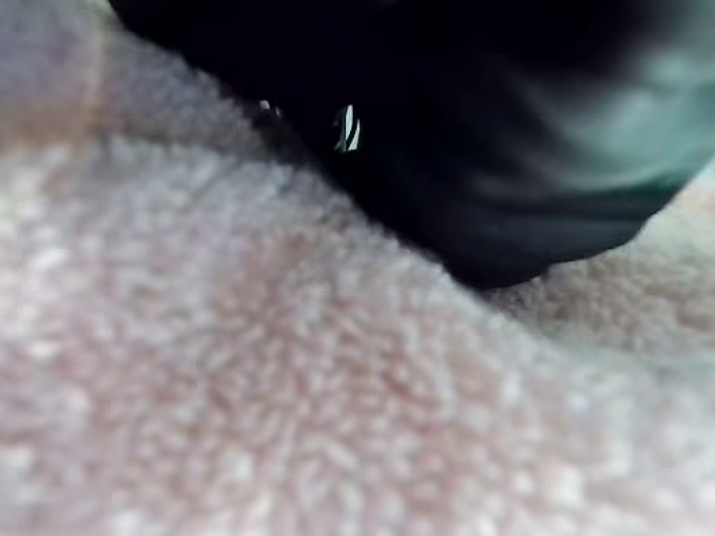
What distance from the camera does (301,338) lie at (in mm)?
66

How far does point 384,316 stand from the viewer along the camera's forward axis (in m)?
0.07

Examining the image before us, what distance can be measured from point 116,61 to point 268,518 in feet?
0.29

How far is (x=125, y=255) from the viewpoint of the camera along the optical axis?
2.72 inches

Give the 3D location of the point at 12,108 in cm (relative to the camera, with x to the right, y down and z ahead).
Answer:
(-5.9, -2.7, 7.5)

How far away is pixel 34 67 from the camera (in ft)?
0.26

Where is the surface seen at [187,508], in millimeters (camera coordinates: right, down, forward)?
(-22, 31, 52)

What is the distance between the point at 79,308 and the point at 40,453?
0.02m

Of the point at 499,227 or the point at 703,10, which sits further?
the point at 499,227

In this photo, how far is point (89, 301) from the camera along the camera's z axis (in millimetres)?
65

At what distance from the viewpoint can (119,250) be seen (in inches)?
2.72

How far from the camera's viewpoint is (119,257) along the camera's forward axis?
0.07m

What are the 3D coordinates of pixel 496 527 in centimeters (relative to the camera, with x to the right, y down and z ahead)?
(1.8, 3.4, 5.1)

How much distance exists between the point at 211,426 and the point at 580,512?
0.171 ft

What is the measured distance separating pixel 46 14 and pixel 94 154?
0.04m

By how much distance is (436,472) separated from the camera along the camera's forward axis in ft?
0.18

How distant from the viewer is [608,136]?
2.32 inches
